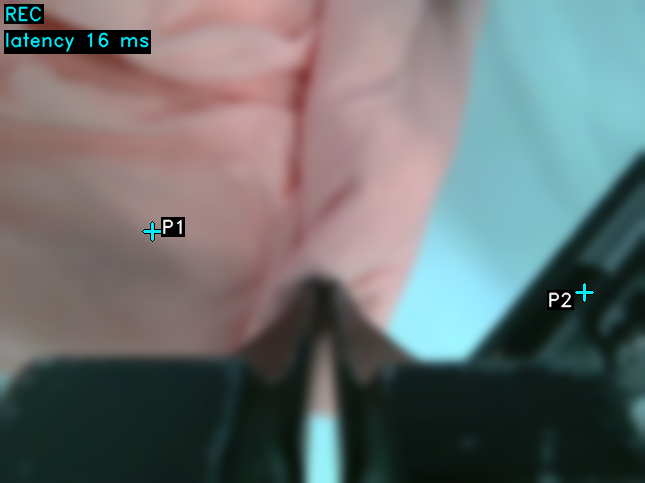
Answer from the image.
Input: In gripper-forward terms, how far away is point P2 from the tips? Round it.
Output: 5 cm
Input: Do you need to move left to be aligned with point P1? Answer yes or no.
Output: yes
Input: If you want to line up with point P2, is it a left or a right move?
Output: right
